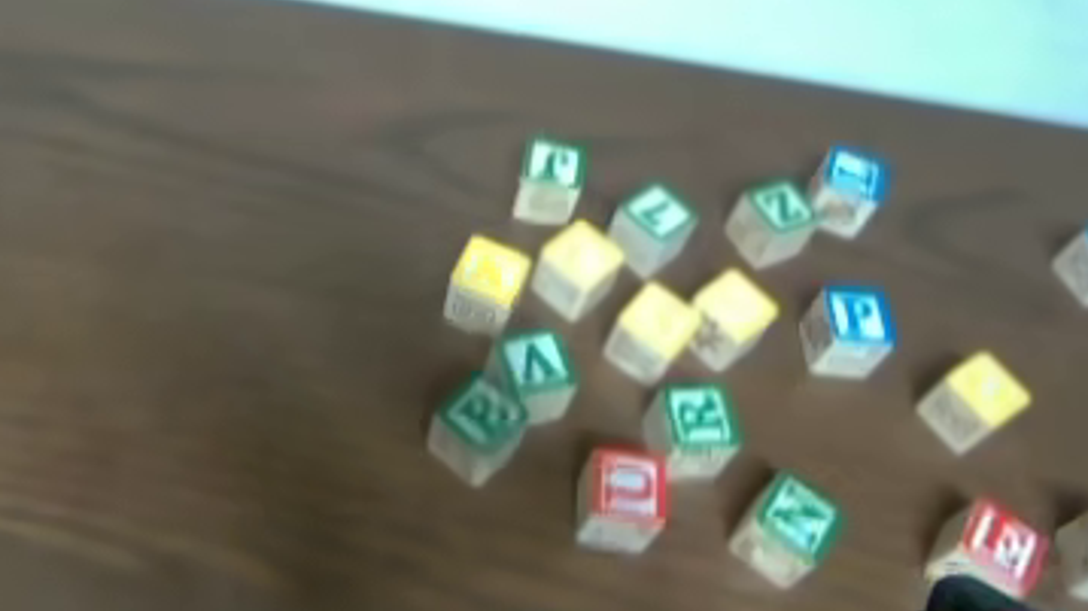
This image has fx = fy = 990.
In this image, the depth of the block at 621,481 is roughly 15.8 inches.
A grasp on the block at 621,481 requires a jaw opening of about 1.4 inches.
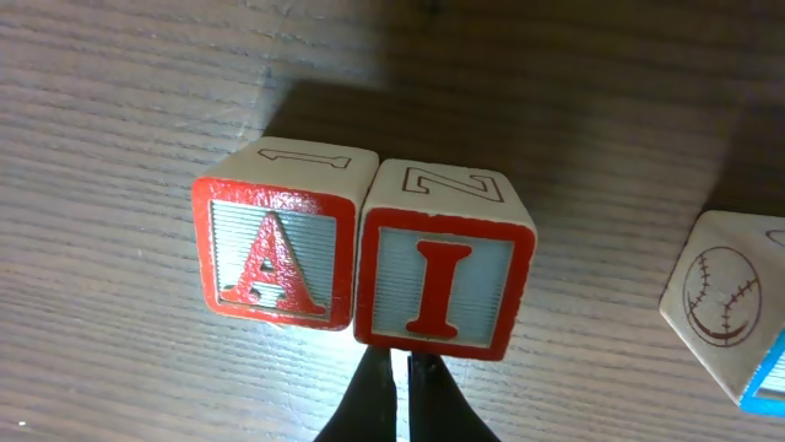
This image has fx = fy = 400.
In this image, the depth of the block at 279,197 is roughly 2.7 inches.
